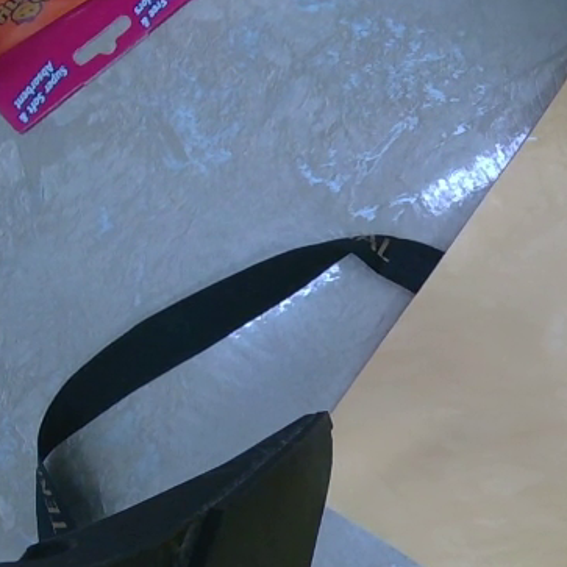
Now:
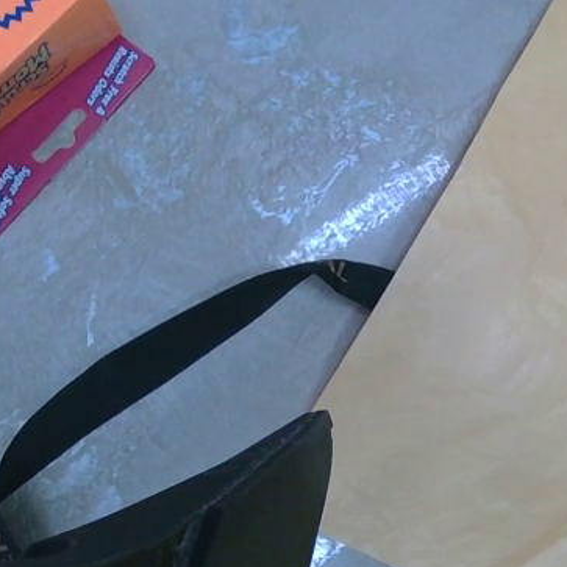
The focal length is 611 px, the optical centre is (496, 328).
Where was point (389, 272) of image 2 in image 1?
[439, 253]
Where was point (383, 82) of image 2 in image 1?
[453, 32]
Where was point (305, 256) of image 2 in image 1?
[351, 229]
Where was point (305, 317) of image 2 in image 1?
[347, 295]
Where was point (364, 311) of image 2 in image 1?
[407, 295]
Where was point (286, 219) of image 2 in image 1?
[335, 187]
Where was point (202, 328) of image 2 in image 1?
[241, 298]
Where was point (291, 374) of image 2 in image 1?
[328, 353]
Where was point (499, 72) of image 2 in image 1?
out of view
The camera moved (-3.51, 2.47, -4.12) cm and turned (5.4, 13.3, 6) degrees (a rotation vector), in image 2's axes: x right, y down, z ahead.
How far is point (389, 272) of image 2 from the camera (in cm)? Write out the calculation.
Same point in image 1: (439, 253)
Lens distortion: small
Without the rotation = (439, 253) rotated by (-5.4, -13.3, -6) degrees = (286, 323)
Shift in x = 286 − 389 = -103 px
Pixels from centre = 286 − 496 = -210 px
Depth = (focal length × move right − pixels from centre × move ahead) ÷ shift = (611 × (-3.51) − (-210) × (-4.12)) ÷ (-103) = (-2144.61 − 865.2) ÷ (-103) = -3009.81 ÷ (-103) = 29.2 cm
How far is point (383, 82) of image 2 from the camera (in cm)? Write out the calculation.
Same point in image 1: (453, 32)
Lens distortion: small
Without the rotation = (453, 32) rotated by (-5.4, -13.3, -6) degrees = (282, 101)
Shift in x = 282 − 383 = -101 px
Pixels from centre = 282 − 496 = -214 px
Depth = (focal length × move right − pixels from centre × move ahead) ÷ shift = (611 × (-3.51) − (-214) × (-4.12)) ÷ (-101) = (-2144.61 − 881.68) ÷ (-101) = -3026.29 ÷ (-101) = 30.0 cm
